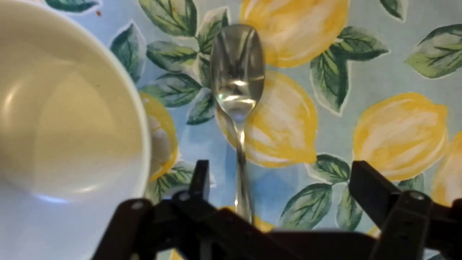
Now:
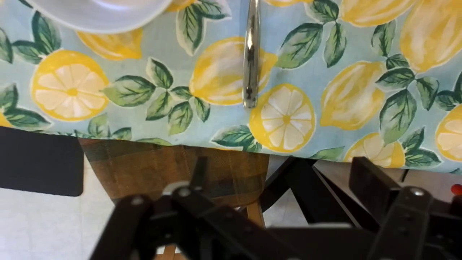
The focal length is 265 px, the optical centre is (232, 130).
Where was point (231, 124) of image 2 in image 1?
out of view
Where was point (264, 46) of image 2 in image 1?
[259, 211]
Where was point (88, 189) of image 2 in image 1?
out of view
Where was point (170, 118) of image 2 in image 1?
out of view
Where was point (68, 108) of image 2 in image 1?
out of view
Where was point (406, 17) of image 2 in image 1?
[436, 164]
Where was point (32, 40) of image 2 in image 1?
out of view
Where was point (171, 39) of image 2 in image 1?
hidden
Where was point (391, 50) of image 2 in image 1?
hidden
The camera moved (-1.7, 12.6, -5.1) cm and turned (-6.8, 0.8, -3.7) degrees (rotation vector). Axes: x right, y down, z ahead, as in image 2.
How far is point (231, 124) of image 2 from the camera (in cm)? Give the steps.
In image 1: out of view, so can't triangulate
Estimated depth ≈ 29.4 cm
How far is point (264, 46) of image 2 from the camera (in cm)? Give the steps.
In image 1: (259, 211)
Lens distortion: small
Corrected for the turn = (259, 211) rotated by (6.8, -0.8, 3.7) degrees = (250, 179)
Parallax in y = 179 − 46 = 133 px
Pixels from centre = 179 − 130 = 49 px
Depth = (focal length × move down − pixels from centre × move ahead) ÷ parallax = (265 × 12.6 − 49 × (-5.1)) ÷ 133 = (3339 − (-249.9)) ÷ 133 = 3588.9 ÷ 133 = 27.0 cm
